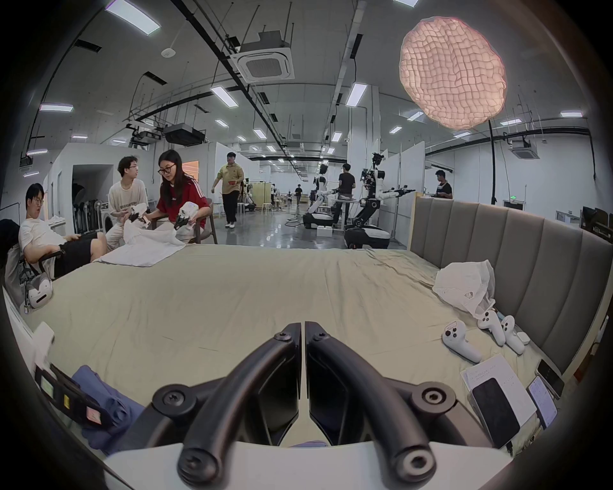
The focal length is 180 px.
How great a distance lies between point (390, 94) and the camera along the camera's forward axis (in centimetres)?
463.2

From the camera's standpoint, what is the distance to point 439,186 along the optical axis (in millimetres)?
3283

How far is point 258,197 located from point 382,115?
5.811 metres

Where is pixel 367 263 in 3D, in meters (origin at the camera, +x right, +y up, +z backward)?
(0.294, -0.086, -0.837)

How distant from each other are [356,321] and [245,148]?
8.291m

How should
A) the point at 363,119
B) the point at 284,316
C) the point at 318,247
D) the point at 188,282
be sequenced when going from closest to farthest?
1. the point at 284,316
2. the point at 188,282
3. the point at 318,247
4. the point at 363,119

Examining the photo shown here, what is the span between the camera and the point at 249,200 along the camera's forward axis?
6760 mm

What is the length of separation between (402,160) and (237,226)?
13.240 ft

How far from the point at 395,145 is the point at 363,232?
233.57 inches

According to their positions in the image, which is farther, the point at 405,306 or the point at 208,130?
the point at 208,130

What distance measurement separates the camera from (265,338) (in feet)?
1.186

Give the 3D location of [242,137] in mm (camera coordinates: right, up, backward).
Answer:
(-2756, 4655, -6601)

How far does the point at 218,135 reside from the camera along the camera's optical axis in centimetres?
617.1

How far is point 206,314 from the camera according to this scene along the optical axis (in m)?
0.414

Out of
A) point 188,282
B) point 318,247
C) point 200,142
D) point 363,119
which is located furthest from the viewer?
point 200,142

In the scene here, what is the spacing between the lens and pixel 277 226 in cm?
449.8

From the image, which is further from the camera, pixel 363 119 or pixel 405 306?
pixel 363 119

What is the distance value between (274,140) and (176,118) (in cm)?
429.6

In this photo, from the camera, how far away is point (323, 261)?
858 mm

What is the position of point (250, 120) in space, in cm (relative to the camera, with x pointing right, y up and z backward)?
(-231.4, 511.7, -606.9)

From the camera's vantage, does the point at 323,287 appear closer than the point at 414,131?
Yes

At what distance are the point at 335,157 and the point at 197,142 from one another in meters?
5.683

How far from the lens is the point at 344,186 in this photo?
4.144 m
